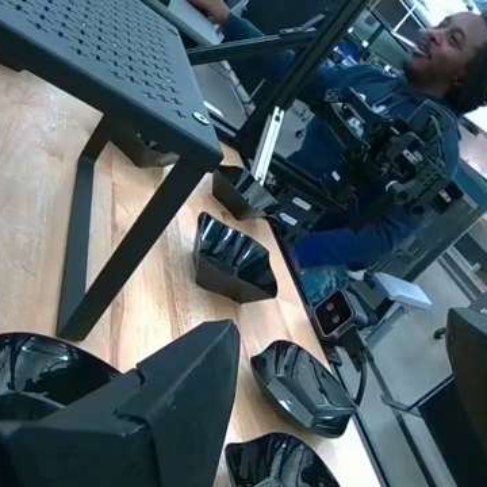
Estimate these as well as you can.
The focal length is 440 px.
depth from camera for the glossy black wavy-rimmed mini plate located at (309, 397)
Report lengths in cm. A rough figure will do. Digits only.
35
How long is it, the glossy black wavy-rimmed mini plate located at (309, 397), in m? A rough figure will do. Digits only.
0.09
